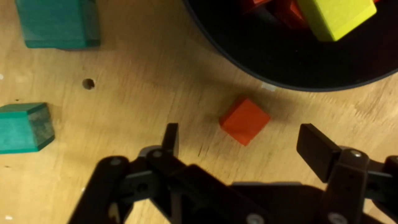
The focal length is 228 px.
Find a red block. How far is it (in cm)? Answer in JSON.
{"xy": [245, 123], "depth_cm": 18.5}
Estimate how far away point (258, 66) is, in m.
0.134
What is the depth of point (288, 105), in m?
0.200
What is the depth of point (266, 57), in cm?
15.3
